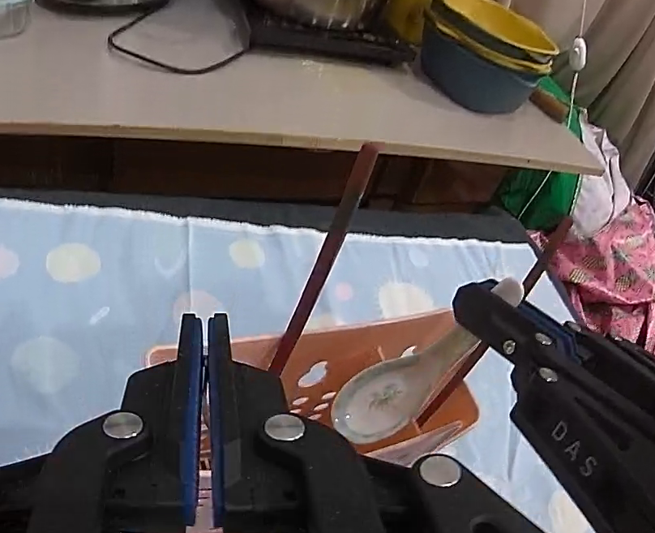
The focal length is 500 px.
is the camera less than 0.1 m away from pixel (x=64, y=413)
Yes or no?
no
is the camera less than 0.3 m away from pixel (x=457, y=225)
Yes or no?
no
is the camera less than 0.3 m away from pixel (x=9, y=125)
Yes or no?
no
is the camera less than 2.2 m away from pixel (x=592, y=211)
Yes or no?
yes
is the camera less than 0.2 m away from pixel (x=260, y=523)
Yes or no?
yes
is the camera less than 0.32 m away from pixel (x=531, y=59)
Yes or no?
no
